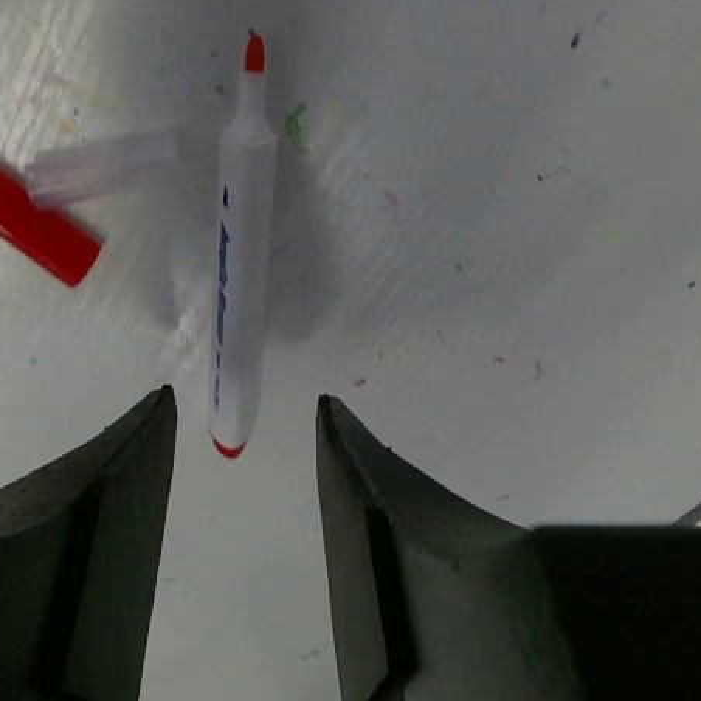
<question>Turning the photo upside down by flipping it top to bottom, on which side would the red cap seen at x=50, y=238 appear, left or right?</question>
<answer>left</answer>
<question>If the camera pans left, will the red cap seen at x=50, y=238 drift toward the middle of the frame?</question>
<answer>yes</answer>
